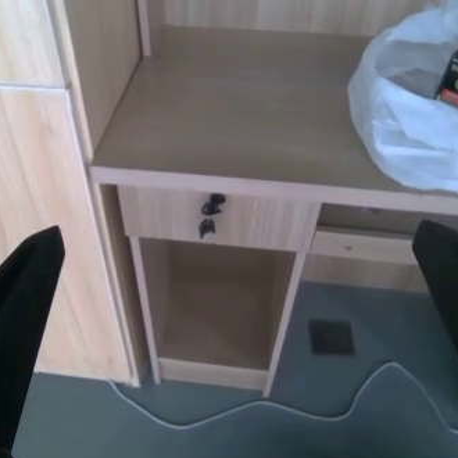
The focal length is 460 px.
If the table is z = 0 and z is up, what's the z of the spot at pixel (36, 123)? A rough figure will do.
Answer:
It's 6 cm up.
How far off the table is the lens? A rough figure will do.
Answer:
The camera is at 41 cm.
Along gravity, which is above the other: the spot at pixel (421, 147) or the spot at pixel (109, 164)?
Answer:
It's the spot at pixel (421, 147).
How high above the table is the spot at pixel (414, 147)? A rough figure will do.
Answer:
It's 6 cm up.
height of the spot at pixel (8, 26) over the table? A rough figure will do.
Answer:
Its height is 18 cm.
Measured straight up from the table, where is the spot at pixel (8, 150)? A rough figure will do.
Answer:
It's 2 cm up.
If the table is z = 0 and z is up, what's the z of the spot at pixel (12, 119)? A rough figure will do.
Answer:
Its height is 7 cm.
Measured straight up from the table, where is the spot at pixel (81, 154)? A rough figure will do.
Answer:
Its height is 2 cm.
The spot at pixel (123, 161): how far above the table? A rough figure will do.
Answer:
It's 0 cm up.
